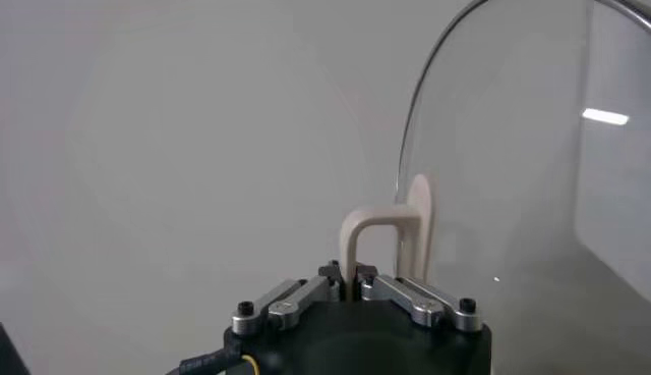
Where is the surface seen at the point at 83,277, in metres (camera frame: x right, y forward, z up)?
(-0.533, 0.720, -0.189)

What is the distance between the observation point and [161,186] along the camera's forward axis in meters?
0.659

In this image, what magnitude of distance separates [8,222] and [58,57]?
0.375m

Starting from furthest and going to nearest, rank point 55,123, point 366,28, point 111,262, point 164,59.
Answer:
point 111,262
point 55,123
point 164,59
point 366,28

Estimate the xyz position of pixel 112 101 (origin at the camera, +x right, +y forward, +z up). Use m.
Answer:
(-0.413, 0.633, 0.170)

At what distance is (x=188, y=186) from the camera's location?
65.3cm

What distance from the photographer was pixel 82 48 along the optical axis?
60.3 centimetres

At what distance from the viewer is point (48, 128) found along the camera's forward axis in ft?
2.120

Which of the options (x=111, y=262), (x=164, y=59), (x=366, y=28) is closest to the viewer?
(x=366, y=28)

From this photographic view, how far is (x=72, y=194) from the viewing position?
674 millimetres

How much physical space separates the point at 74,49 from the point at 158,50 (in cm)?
15.9

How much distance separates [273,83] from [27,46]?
467 millimetres

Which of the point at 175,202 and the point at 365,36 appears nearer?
the point at 365,36

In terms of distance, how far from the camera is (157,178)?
0.656 meters

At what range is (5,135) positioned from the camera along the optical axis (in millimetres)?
659

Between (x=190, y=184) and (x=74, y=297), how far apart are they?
1.289 feet

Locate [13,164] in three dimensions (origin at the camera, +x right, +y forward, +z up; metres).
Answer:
(-0.640, 0.672, 0.053)

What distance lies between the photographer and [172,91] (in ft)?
2.016

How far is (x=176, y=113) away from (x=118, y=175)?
177mm

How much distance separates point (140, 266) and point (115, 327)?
0.175m

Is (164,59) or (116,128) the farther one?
(116,128)

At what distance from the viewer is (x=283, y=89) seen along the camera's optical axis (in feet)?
1.923

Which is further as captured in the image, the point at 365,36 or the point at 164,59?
the point at 164,59
